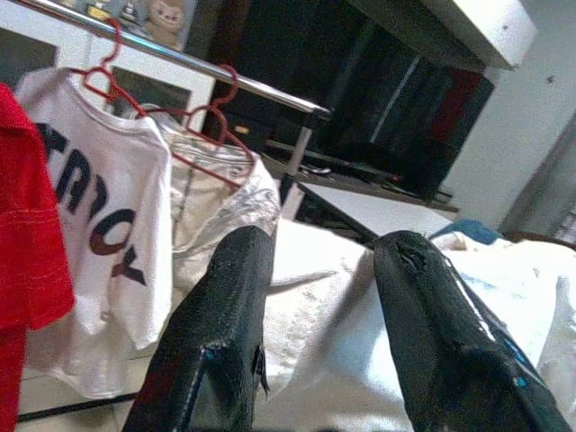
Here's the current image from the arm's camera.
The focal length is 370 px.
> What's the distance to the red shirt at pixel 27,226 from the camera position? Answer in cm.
Maybe 44.6 cm.
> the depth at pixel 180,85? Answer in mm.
It's roughly 1037 mm from the lens.
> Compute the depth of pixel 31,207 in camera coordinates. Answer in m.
Close to 0.444 m.
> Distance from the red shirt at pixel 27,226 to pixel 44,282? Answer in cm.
They're about 8.1 cm apart.
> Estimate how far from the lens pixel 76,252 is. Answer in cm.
56.3 cm.
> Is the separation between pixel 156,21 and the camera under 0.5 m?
No
